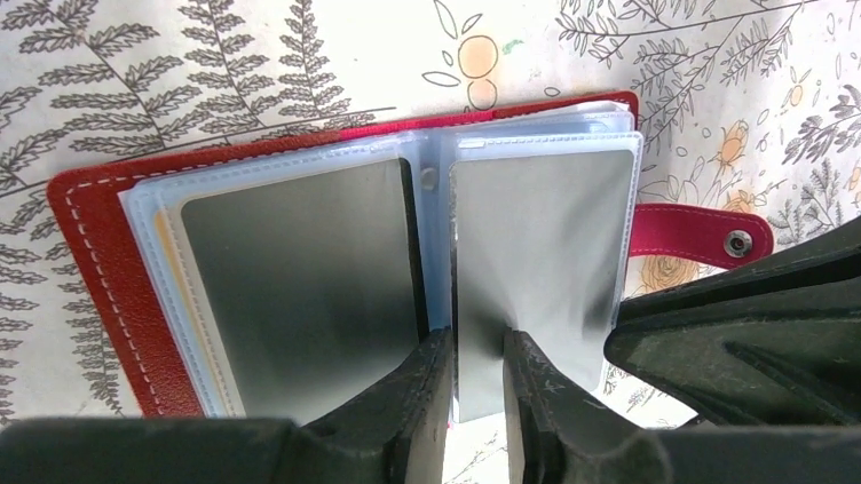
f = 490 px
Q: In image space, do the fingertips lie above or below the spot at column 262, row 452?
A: Above.
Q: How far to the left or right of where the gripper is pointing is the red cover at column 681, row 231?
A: Right by 0.073 m.
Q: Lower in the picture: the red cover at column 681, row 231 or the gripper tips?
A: The gripper tips.
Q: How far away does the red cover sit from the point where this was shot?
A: Roughly 0.177 m.
